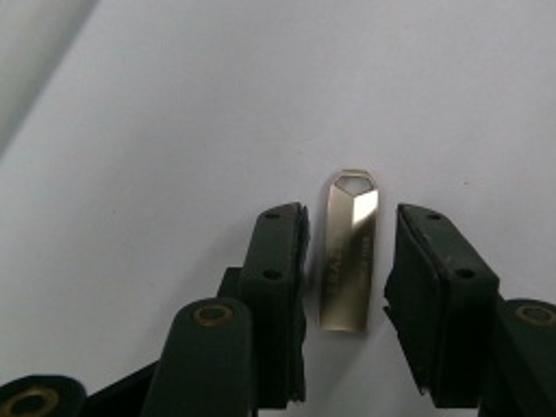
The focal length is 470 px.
the small metal USB stick distance from lens	0.11m
length (the small metal USB stick)	0.04m
the small metal USB stick width estimate	0.01m
